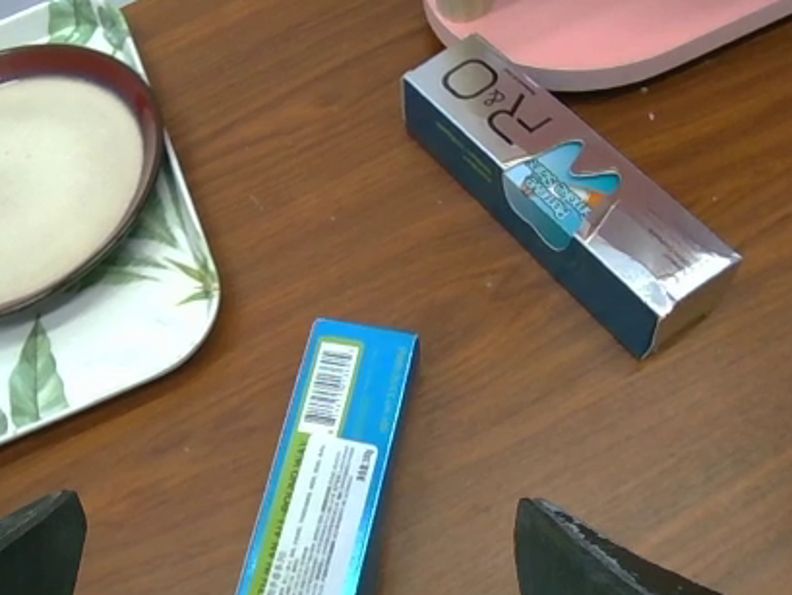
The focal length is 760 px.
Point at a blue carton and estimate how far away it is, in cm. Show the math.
Location: (306, 549)
Endpoints: (252, 535), (377, 572)
Span in the image = sqrt((377 - 252)^2 + (572 - 535)^2) = 130 px
Actual span: about 5.3 cm
Distance = focal length * actual span / span in the image = 760 * 5.3 / 130 = 31.0 cm
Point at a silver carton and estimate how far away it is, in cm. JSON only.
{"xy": [568, 202], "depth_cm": 34.5}
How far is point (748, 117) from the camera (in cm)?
39.4
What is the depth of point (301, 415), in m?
0.324
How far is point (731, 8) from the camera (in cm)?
38.9
